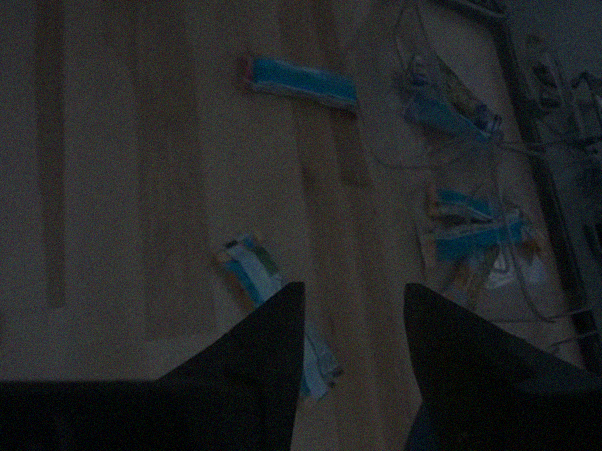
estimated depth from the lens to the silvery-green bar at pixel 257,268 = 29.6 centimetres
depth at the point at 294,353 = 8.5 centimetres
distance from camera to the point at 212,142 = 32.4 centimetres
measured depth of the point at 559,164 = 58.3 centimetres
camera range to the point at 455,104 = 47.9 centimetres
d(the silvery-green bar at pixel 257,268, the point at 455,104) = 33.4 centimetres
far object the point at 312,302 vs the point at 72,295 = the point at 312,302
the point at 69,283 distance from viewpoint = 24.7 centimetres
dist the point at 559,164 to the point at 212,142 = 52.2 centimetres
